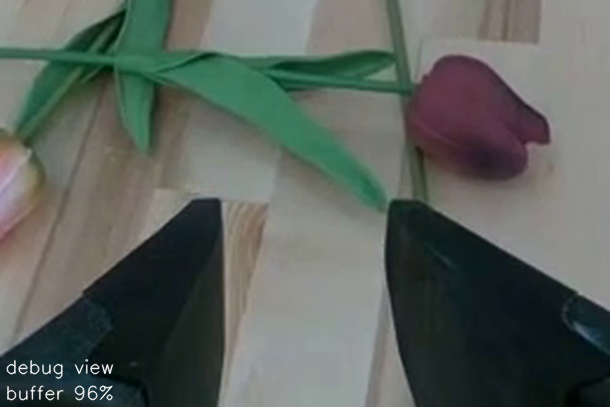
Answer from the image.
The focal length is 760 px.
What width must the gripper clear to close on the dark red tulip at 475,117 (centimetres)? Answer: 4.5
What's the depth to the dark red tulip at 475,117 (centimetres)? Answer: 24.4
